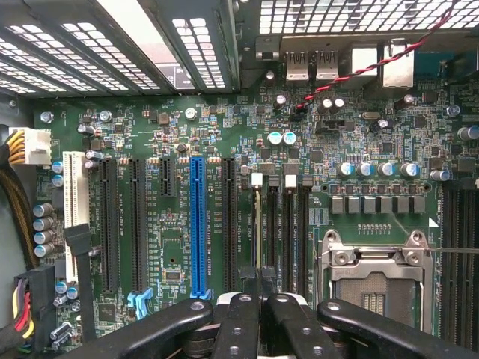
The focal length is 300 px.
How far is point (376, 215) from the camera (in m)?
0.196
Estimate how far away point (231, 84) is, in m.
0.183
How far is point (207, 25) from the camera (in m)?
0.107
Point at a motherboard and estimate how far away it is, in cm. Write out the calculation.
Position in the image: (193, 188)
Edges: (42, 221), (453, 204)
Span in pixels = √((453 - 42)² + (221 - 204)²) = 411 px
Actual span ≈ 27.6 cm
Distance = focal length · actual span / span in pixels = 300 · 27.6 / 411 = 20.1 cm
